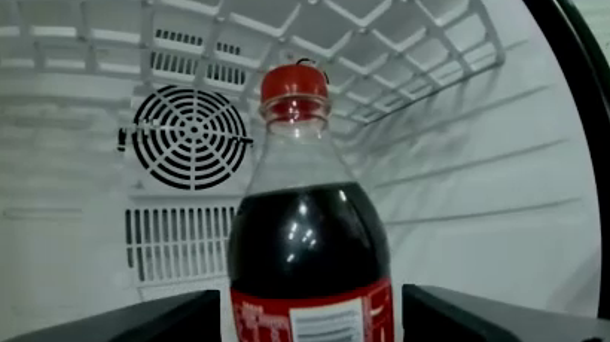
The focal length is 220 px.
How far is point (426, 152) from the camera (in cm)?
18.9
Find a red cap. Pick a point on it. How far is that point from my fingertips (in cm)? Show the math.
Where the fingertips would meet: at (333, 290), depth ≈ 11.0 cm
Red cap: at (293, 89), depth ≈ 8.0 cm
Ahead = object depth - fingertip depth = 8.0 - 11.0 = -3.0 cm
Right of the fingertips ≈ -1.7 cm
Down from the fingertips ≈ -9.0 cm
Distance = √(ahead² + right² + down²) = √((-3.0)² + (-1.7)² + (-9.0)²) = 9.6 cm
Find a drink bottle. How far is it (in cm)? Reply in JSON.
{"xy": [313, 259], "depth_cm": 5.6}
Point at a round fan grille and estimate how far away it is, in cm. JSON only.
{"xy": [189, 137], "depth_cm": 13.8}
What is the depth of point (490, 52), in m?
0.131
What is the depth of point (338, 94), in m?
0.176
